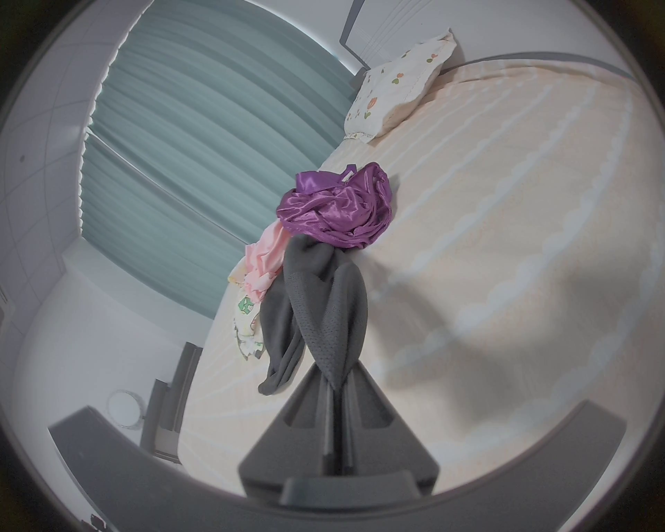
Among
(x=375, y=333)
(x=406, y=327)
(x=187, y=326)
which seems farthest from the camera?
(x=187, y=326)

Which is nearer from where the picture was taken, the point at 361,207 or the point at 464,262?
the point at 464,262

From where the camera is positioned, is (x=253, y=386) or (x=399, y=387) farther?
(x=253, y=386)

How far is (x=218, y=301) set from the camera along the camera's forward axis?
217.1 cm

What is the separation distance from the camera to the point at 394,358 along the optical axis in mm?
137

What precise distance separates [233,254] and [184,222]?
61.0 centimetres

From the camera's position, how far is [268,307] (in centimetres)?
27.3

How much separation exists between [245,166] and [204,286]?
1.608 m

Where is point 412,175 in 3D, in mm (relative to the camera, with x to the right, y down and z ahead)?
(126, -141, 247)

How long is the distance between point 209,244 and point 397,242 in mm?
1994

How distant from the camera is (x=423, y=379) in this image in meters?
0.110

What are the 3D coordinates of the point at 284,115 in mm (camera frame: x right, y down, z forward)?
(-349, -1119, 1062)

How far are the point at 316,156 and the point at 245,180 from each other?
62.1cm

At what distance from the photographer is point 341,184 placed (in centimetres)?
25.1

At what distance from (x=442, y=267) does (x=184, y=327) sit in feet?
9.922

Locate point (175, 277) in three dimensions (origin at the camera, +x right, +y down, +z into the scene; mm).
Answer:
(-2007, 146, 1854)

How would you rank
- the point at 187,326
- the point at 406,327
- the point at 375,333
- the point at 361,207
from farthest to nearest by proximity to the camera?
the point at 187,326 > the point at 361,207 > the point at 375,333 > the point at 406,327

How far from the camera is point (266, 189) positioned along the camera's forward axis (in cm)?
140.4

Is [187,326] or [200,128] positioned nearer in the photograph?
[200,128]

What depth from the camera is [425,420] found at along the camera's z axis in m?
0.091

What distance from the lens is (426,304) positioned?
0.141 meters

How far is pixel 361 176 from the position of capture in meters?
0.238

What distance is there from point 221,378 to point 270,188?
140.0 centimetres
